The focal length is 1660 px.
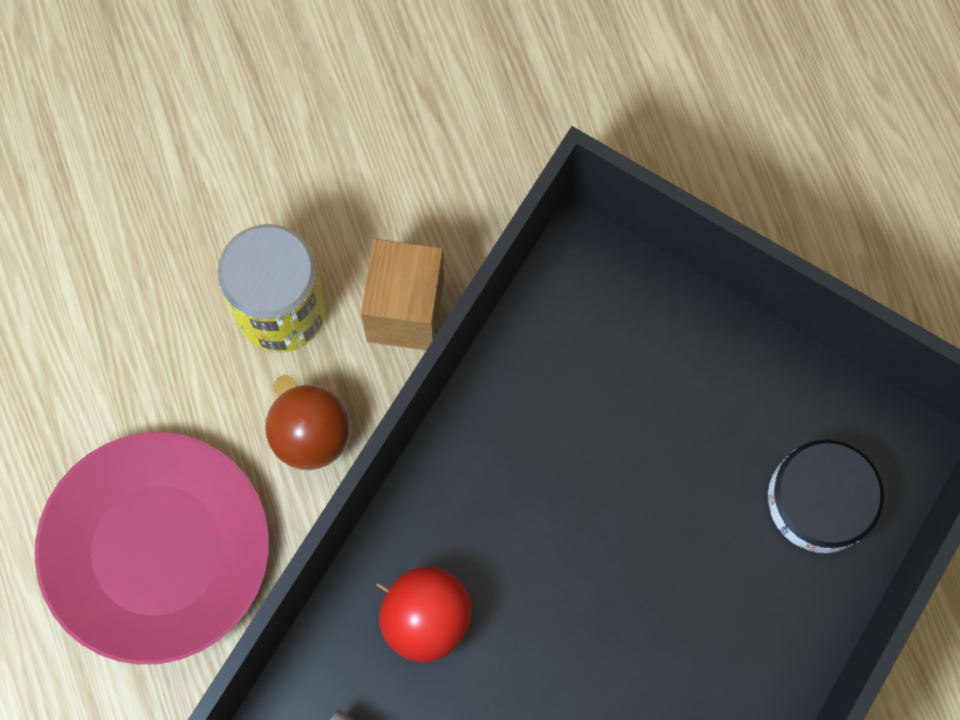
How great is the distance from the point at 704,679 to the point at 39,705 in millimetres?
510

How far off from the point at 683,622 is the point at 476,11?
541 millimetres

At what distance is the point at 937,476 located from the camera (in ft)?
4.32

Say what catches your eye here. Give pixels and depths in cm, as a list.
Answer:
- can (826,496): 127.7 cm

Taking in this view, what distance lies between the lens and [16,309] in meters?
1.34

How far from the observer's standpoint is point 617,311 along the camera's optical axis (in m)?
1.35

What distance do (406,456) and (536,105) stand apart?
0.32m

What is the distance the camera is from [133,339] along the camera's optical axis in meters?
1.34

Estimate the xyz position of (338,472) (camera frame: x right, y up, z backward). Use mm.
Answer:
(-112, -89, -1315)

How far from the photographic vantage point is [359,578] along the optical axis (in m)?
1.29

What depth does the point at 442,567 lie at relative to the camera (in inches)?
50.98

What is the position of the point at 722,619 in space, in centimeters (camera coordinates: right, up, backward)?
(18.8, -20.1, -128.8)

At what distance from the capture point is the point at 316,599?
128.7 cm

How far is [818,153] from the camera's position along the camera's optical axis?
1.39 metres

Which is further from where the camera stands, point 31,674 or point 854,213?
point 854,213

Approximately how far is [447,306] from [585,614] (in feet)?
0.89

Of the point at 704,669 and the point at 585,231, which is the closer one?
the point at 704,669
